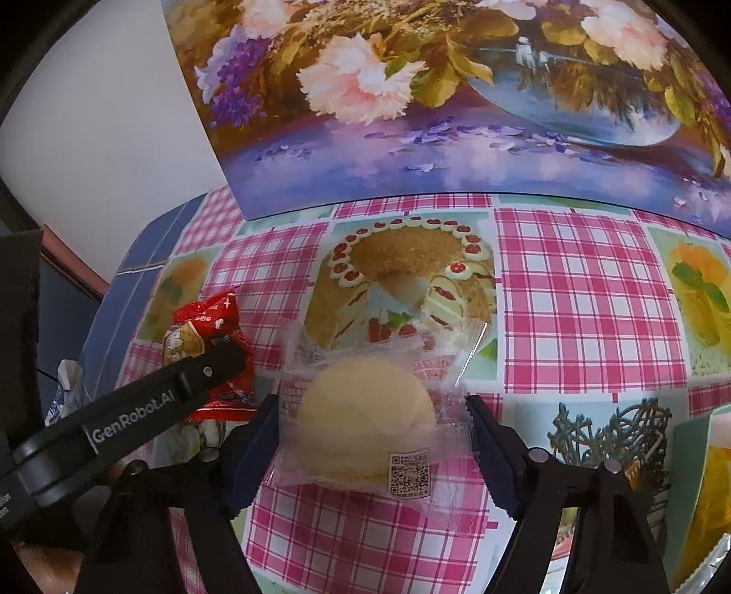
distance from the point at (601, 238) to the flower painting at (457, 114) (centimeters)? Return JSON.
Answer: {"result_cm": 12.5}
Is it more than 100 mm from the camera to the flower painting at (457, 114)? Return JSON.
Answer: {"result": true}
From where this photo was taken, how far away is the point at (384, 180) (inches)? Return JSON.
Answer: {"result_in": 7.6}
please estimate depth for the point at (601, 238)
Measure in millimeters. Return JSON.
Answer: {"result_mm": 132}
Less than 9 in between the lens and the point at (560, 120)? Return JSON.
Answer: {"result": true}
